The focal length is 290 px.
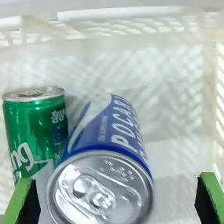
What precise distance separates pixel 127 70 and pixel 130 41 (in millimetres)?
25

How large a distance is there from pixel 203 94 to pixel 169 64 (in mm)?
43

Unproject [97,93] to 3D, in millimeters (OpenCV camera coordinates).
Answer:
(-12, -16, 249)

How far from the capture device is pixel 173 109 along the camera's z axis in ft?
0.829

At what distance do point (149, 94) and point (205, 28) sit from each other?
0.076 m

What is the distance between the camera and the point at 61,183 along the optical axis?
0.421 ft

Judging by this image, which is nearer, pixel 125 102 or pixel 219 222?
pixel 219 222

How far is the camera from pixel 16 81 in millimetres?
248

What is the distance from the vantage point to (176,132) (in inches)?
10.17

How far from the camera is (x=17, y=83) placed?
0.813 feet

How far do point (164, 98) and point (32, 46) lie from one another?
0.125 meters

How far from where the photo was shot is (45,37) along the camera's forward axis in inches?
8.72

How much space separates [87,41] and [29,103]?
75 millimetres

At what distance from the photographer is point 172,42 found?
0.237 meters

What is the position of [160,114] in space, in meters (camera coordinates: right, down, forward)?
(0.044, 0.002, 0.254)

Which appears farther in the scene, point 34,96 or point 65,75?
point 65,75

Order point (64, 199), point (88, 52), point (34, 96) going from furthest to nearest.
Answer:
point (88, 52) > point (34, 96) > point (64, 199)

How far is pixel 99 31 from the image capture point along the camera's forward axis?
227 millimetres

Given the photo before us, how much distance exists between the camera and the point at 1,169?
0.269 metres

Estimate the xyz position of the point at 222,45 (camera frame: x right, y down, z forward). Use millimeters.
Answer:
(90, -53, 215)

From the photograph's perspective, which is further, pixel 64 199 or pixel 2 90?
pixel 2 90

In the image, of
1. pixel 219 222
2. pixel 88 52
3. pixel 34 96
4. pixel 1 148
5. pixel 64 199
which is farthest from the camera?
pixel 1 148
